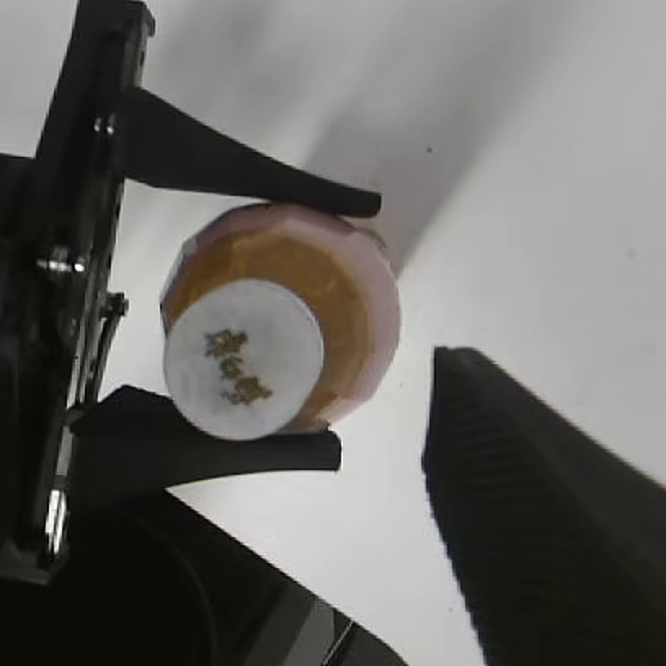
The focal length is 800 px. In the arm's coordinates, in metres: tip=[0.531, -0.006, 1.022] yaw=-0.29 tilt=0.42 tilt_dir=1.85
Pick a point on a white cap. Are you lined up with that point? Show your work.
White cap: at (247, 346)
Spot straight below the gripper: (257, 367)
Gap right in the image: about -0.002 m
Gap up in the image: about 0.005 m
Image right, in the arm's axes = (cos(yaw), sin(yaw)) = (cos(-0.29), sin(-0.29)) = (0.958, -0.286)
Image up, in the arm's axes = (-sin(yaw), cos(yaw)) = (0.286, 0.958)
Move = gap right * image right + gap up * image up = -0.002 * (0.958, -0.286) + 0.005 * (0.286, 0.958) = (0.000, 0.005) m
Goal = tip + move = (0.531, -0.006) + (0.000, 0.005) = (0.531, -0.001) m
Distance to move = sqrt(0.000^2 + 0.005^2) = 0.005 m
Lined up (within 0.02 m)? 0.005 < 0.02, so yes
